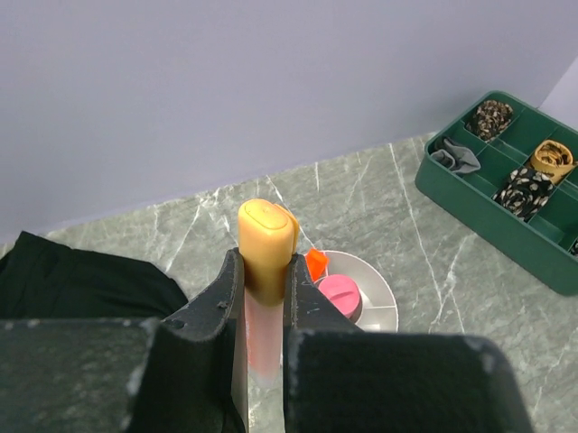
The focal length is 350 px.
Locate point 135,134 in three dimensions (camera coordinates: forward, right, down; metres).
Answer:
(0.469, -0.204, -0.112)

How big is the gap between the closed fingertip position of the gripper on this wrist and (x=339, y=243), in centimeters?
40.8

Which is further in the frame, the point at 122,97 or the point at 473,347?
the point at 122,97

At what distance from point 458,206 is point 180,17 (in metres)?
0.465

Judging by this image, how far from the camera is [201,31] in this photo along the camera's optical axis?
39.0 centimetres

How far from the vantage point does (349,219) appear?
57.2 cm

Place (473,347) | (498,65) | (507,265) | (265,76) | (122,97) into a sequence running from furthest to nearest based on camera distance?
1. (498,65)
2. (507,265)
3. (265,76)
4. (122,97)
5. (473,347)

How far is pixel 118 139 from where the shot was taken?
18.32 inches

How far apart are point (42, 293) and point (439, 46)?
25.73 inches

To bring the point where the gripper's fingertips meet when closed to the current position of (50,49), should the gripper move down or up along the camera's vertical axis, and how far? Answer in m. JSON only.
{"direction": "up", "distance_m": 0.190}

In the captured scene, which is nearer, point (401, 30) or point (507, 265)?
point (401, 30)

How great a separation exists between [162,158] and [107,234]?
0.152 meters

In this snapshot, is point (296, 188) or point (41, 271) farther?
point (296, 188)

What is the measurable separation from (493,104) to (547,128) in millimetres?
96

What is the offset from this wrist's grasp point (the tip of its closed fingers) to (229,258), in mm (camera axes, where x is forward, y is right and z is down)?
(-23, -15, -3)

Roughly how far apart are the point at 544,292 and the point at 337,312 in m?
0.568

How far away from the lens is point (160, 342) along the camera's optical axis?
0.109 ft

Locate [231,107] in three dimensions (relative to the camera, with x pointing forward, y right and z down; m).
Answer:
(0.486, -0.077, -0.153)

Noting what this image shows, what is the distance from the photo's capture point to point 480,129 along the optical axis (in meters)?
0.595

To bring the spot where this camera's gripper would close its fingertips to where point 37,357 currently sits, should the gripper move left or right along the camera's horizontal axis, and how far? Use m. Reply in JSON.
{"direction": "left", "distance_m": 0.017}

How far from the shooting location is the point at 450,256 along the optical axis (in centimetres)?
54.0

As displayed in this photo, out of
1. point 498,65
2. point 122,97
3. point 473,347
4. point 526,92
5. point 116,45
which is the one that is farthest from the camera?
point 526,92

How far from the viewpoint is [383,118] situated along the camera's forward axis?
61.0 centimetres

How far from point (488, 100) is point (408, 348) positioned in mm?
714

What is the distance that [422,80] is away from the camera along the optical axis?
56.8cm

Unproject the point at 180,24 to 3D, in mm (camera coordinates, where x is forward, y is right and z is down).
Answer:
(378, -116, -209)

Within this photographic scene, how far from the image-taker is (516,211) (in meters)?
0.521
